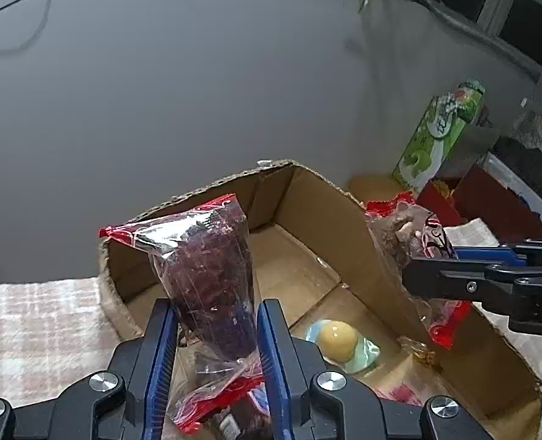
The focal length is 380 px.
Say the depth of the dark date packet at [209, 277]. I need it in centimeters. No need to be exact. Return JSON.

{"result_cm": 11}

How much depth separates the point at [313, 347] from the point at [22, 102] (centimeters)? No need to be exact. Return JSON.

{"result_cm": 36}

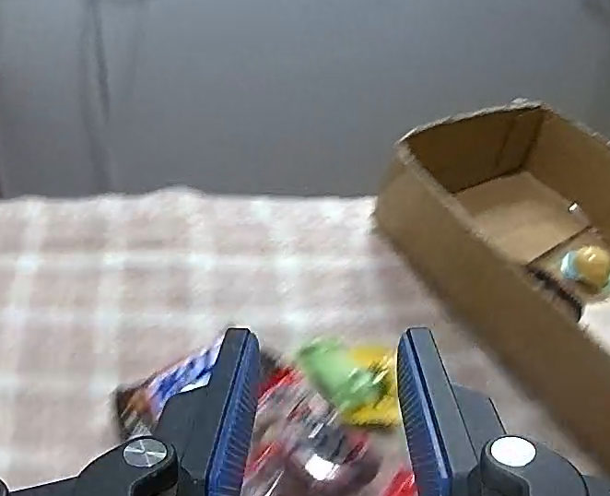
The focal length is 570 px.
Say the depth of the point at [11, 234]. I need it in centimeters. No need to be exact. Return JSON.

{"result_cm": 29}

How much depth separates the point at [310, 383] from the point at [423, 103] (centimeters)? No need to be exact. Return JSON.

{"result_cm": 52}

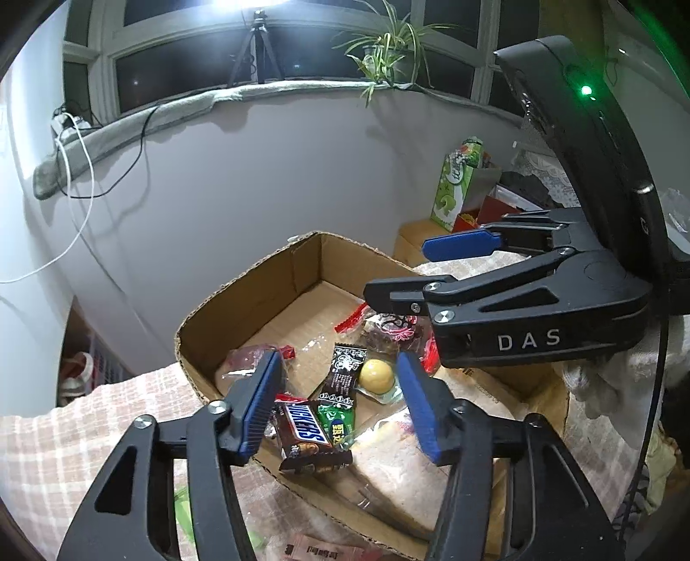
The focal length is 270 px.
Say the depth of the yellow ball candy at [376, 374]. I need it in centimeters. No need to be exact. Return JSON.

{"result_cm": 19}

